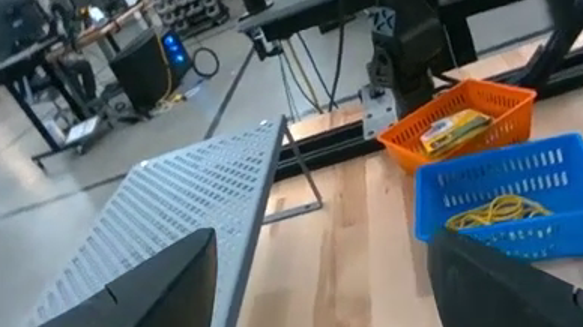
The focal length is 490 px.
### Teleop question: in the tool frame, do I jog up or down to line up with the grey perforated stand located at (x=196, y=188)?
Down.

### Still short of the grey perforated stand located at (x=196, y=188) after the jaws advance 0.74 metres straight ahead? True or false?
False.

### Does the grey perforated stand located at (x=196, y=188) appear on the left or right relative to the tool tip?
Left.

